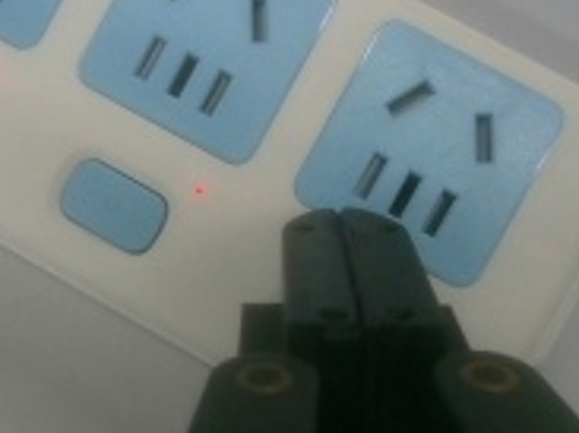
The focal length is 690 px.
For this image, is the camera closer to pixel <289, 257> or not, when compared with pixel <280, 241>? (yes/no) Yes
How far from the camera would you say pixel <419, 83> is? Approx. 11.3cm
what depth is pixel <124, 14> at Approx. 11.6cm
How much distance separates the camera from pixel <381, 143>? Approx. 11.3cm
